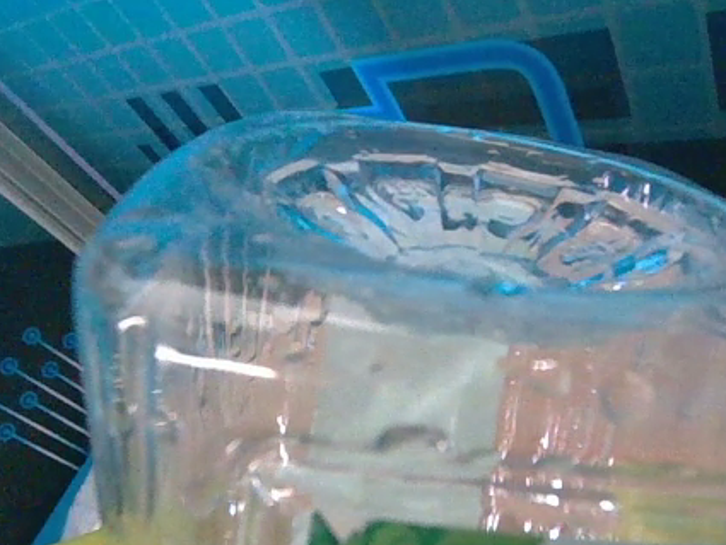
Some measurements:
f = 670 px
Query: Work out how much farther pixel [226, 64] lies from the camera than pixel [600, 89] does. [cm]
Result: around 11.2 cm
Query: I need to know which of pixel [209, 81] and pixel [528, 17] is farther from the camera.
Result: pixel [209, 81]
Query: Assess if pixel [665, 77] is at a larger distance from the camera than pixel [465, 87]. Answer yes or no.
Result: no
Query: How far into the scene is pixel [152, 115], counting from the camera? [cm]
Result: around 52.2 cm
